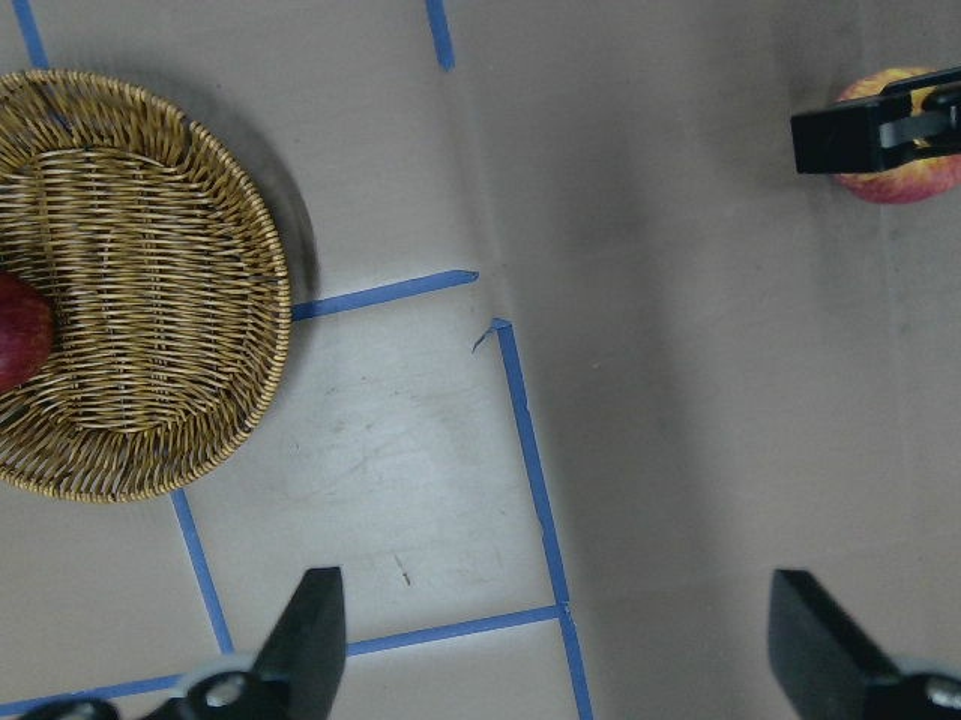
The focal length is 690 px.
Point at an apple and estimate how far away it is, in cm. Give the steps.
Position in the image: (24, 308)
Endpoints: (27, 284), (27, 380)
Apparent size = 380 - 284 = 96 px
Real size ≈ 5.5 cm
Distance from the camera = focal length × real size / apparent size = 690 × 5.5 / 96 = 39.5 cm
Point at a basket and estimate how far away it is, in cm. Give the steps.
Position in the image: (135, 221)
Endpoints: (144, 90), (144, 497)
Apparent size = 497 - 90 = 407 px
Real size ≈ 23.0 cm
Distance from the camera = focal length × real size / apparent size = 690 × 23.0 / 407 = 39.0 cm
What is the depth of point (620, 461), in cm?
44.5
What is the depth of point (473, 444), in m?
0.444
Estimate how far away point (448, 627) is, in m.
0.468
